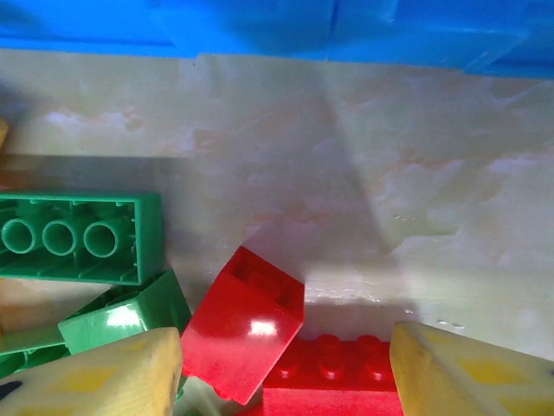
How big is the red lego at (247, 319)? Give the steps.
True size ≈ 4.7 cm
Edges: (208, 382), (279, 270)
Size in the image = √((279 − 208)² + (382 − 270)²) = 133 px
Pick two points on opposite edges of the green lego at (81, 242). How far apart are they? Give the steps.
True size ≈ 3.2 cm
Edges: (81, 281), (82, 192)
Size in the image = √((82 − 81)² + (281 − 192)²) = 89 px
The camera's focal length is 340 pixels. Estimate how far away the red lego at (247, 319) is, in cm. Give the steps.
Depth = focal length × true size ÷ size in the image = 340 × 4.7 ÷ 133 = 12.0 cm
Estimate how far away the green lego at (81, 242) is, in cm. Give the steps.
Depth = focal length × true size ÷ size in the image = 340 × 3.2 ÷ 89 = 12.2 cm
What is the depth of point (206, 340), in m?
0.113
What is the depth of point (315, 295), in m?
0.140
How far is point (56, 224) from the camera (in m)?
0.122
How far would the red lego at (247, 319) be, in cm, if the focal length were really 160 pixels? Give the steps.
Depth = focal length × true size ÷ size in the image = 160 × 4.7 ÷ 133 = 5.7 cm
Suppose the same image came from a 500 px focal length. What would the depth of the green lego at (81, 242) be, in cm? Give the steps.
Depth = focal length × true size ÷ size in the image = 500 × 3.2 ÷ 89 = 18.0 cm
